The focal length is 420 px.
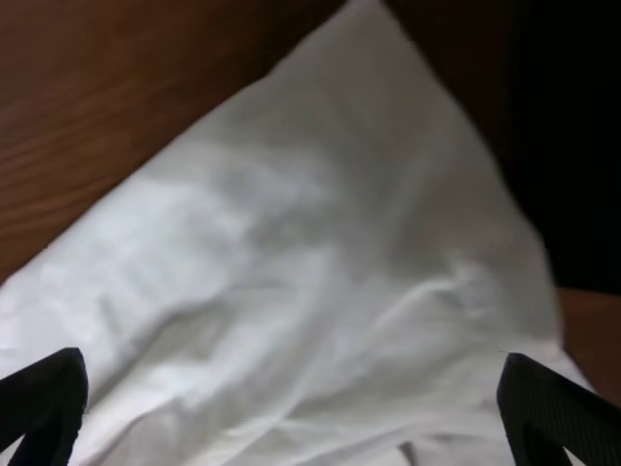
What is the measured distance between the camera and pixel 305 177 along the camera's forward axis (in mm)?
143

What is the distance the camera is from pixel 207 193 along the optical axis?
149 millimetres

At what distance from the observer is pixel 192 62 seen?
0.475ft

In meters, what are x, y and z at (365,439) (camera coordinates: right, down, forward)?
(0.020, 0.074, 0.152)

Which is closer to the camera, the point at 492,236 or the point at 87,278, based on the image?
the point at 492,236

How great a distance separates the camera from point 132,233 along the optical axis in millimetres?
158

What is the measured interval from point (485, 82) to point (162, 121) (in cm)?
10.9

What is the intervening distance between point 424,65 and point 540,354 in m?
0.098

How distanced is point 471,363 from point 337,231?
6.2 cm

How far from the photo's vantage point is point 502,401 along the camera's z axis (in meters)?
0.098

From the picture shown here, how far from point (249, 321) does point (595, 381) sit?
11.6cm

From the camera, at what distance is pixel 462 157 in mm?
134

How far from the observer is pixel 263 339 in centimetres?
14.9

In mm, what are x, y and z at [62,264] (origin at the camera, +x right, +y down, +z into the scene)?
(-101, 13, 166)

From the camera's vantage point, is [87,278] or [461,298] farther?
[87,278]

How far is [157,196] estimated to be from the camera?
0.502 feet

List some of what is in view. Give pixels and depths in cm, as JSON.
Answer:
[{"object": "white fabric", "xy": [296, 298], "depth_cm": 14.7}]
